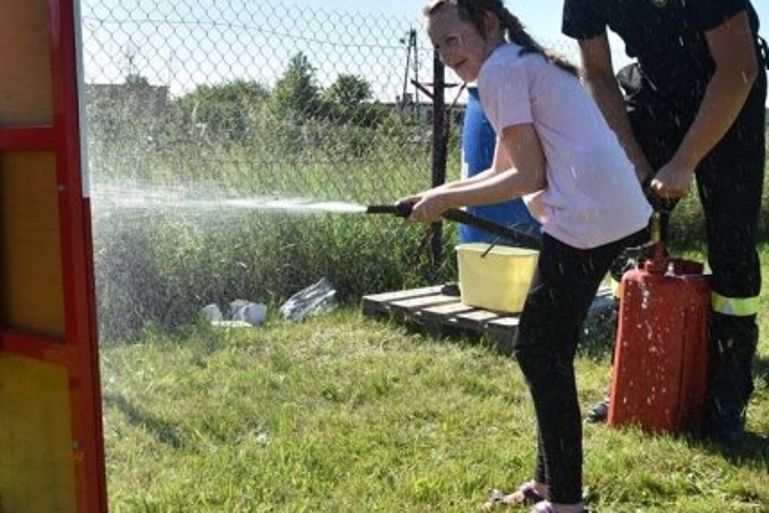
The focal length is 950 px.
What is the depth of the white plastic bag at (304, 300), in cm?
565.6
